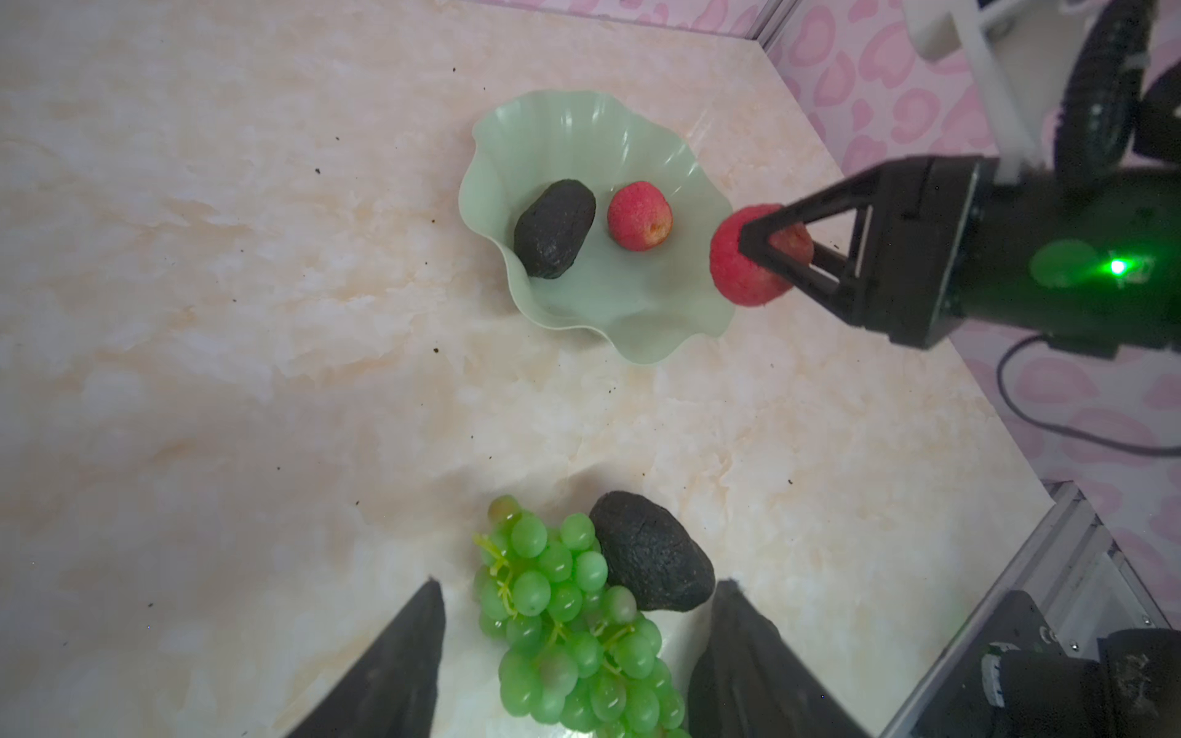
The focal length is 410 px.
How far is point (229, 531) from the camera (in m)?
0.211
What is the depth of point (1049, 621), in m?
0.404
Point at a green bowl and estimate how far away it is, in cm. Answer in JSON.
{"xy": [646, 298], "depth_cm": 36.3}
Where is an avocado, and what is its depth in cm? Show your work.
Location: (555, 221)
Opposite edges: (523, 213), (582, 242)
Apparent span = sqrt((582 - 523)**2 + (242 - 213)**2) = 66 px
True span ~ 4.8 cm
Depth = focal length * true span / apparent span = 410 * 4.8 / 66 = 29.8 cm
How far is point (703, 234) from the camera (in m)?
0.358
